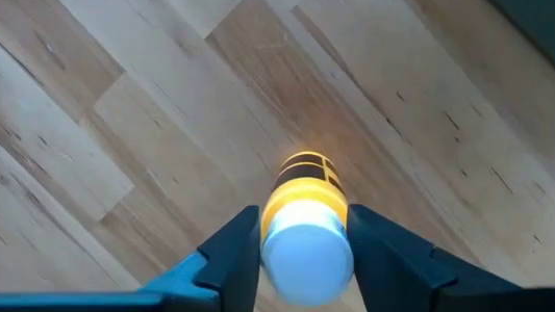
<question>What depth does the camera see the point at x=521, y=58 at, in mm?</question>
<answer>175</answer>
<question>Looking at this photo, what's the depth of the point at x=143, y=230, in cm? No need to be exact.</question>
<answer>20</answer>
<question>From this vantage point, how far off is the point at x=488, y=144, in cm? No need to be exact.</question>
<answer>18</answer>
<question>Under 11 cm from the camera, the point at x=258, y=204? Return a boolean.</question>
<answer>false</answer>
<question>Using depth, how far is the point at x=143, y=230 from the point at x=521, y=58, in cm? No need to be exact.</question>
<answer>23</answer>
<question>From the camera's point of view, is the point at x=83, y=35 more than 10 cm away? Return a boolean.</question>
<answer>true</answer>
